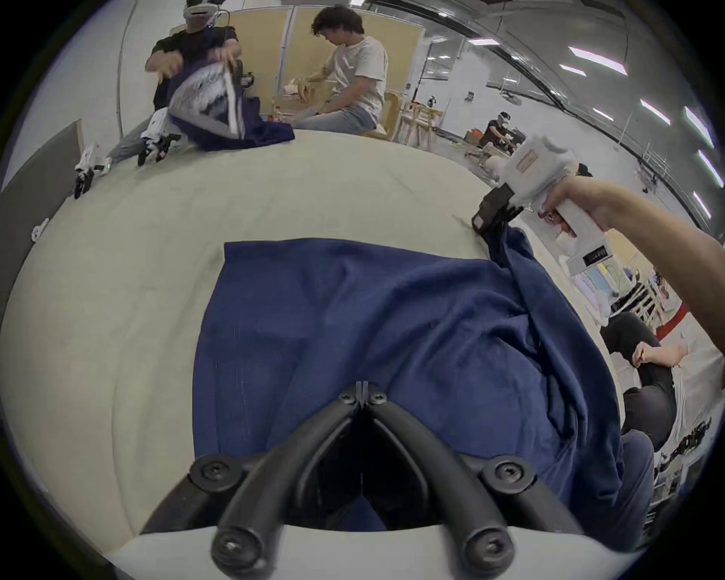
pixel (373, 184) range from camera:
407 mm
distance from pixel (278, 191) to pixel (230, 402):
326 mm
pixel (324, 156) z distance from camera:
468 mm
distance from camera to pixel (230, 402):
126 mm
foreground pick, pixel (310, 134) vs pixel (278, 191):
Pixel (278, 191)
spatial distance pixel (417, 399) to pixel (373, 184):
399 mm
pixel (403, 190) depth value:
420 mm
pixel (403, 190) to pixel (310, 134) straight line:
472 mm
